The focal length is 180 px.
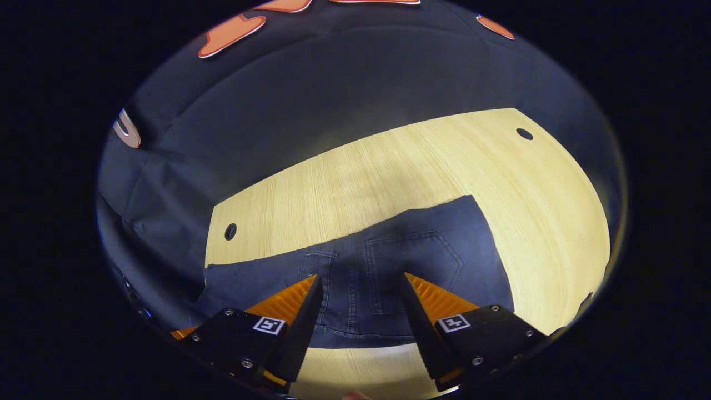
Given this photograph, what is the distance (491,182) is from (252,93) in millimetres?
493

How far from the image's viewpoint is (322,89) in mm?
257

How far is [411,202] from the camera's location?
314 millimetres

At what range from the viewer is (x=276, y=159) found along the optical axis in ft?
1.29

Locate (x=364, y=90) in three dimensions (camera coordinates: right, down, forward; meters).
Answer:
(0.015, -0.253, 0.283)

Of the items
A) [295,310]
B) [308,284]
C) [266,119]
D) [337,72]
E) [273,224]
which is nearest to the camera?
[295,310]

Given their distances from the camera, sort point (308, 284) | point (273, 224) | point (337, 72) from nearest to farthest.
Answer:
1. point (308, 284)
2. point (337, 72)
3. point (273, 224)

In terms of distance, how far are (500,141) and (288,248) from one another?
58.7 centimetres

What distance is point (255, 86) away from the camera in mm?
201

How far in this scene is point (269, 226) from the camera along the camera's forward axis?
14.32 inches

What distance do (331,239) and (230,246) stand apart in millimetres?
291

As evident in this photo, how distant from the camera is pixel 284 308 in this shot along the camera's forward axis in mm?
90

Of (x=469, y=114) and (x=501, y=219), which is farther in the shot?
(x=469, y=114)

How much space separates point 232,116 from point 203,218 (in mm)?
426

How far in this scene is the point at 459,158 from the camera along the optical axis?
1.096 ft

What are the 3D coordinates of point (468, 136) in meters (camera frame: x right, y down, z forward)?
(0.287, -0.196, 0.359)

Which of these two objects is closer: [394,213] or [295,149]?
[394,213]

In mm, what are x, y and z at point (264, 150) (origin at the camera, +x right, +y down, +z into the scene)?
(-210, -140, 353)

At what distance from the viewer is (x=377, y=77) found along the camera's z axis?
0.26 m

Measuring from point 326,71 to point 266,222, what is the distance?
37.6 centimetres

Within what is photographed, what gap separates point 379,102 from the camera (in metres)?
0.32

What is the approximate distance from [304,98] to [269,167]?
8.84 inches

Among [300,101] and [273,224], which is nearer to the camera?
[300,101]
